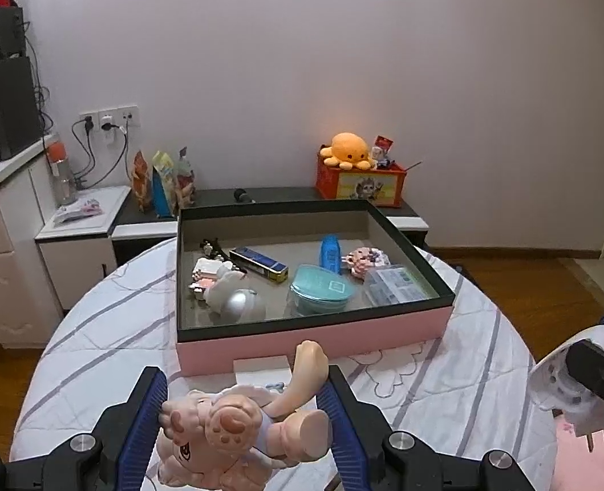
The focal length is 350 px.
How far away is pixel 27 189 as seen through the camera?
933mm

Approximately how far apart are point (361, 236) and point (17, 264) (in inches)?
41.47

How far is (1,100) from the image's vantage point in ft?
2.575

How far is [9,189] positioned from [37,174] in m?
0.206

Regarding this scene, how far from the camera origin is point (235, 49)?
118.3 centimetres

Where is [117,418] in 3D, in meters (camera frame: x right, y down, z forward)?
(-0.048, 0.046, 0.076)

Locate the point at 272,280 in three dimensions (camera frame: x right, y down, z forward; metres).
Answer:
(-0.035, 0.042, 0.422)

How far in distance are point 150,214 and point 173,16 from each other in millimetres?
780

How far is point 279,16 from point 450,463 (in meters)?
1.430

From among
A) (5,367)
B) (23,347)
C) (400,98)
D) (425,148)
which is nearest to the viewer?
(5,367)

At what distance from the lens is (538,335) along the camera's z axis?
1.430 metres

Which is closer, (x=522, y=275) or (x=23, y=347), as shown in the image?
(x=23, y=347)

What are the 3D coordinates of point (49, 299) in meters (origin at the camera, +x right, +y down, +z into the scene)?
(-0.939, 0.186, 1.061)

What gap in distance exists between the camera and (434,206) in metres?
1.739

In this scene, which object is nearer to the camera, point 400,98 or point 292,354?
point 292,354

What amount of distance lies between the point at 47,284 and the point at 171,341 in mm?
1096

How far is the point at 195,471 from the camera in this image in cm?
9.1

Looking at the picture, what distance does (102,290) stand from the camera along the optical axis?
1.238ft

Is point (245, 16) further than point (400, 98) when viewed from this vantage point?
No

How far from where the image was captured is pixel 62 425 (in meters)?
0.218

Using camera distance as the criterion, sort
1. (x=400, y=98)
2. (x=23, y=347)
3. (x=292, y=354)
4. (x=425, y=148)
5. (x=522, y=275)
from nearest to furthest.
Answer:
(x=292, y=354)
(x=23, y=347)
(x=400, y=98)
(x=425, y=148)
(x=522, y=275)

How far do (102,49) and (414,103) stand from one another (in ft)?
4.281

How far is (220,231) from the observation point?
480 mm
